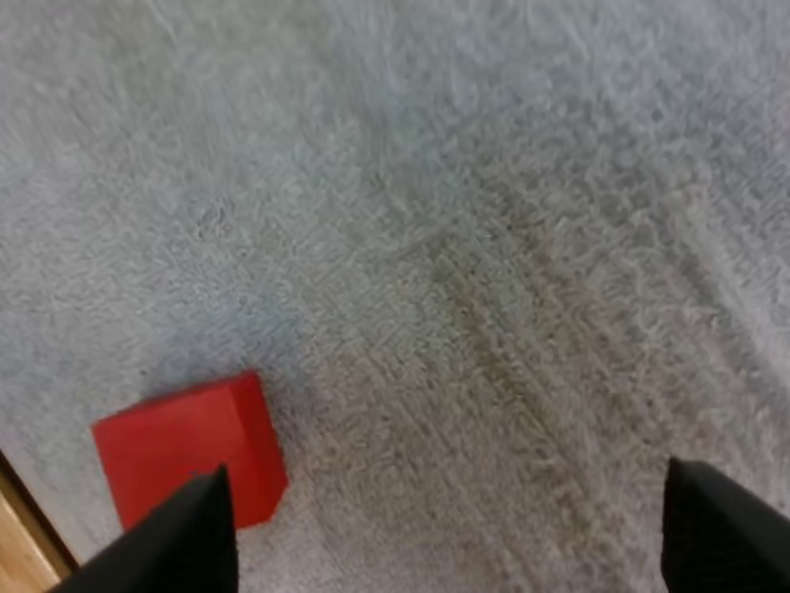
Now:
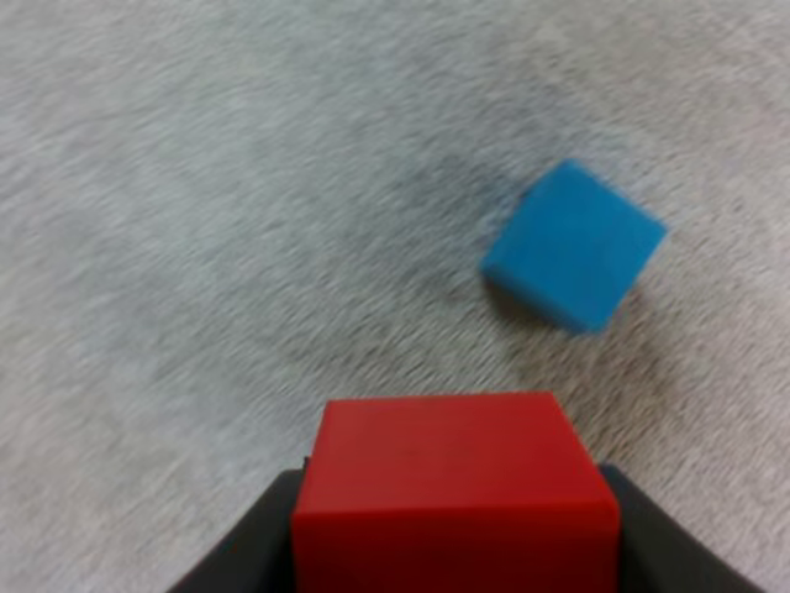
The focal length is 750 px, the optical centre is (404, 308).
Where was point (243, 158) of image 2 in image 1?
out of view
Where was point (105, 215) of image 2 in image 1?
out of view
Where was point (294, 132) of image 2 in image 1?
out of view
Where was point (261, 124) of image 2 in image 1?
out of view
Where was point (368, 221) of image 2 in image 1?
out of view
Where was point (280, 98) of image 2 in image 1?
out of view
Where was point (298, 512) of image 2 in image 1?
on the gripper
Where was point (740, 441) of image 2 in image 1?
out of view
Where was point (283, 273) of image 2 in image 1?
out of view
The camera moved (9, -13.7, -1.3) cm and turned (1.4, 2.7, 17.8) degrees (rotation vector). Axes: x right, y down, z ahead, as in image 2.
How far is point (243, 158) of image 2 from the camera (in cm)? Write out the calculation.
In image 1: out of view, so can't triangulate
Estimated depth ≈ 26.4 cm
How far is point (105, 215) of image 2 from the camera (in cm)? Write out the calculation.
In image 1: out of view, so can't triangulate
Estimated depth ≈ 26.0 cm
